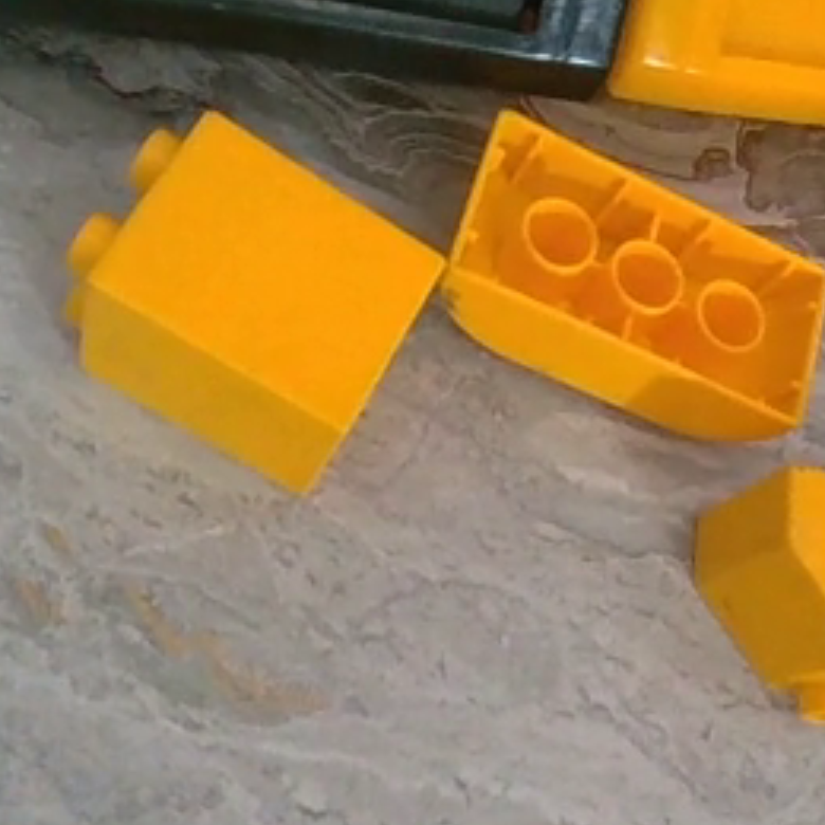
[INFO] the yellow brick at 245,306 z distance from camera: 16.6 cm
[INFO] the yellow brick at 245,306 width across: 3.9 cm
